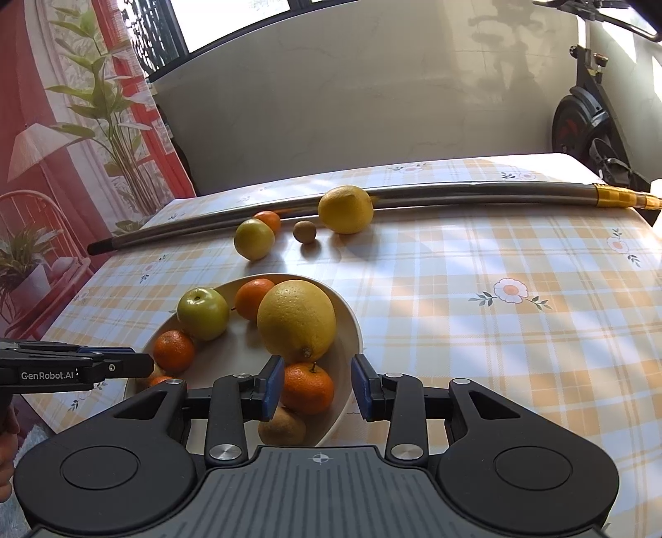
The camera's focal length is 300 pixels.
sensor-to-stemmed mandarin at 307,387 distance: 19.3cm
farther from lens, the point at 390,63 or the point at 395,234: the point at 390,63
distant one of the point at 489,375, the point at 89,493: the point at 489,375
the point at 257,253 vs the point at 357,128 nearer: the point at 257,253
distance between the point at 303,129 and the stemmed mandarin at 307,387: 170.6cm
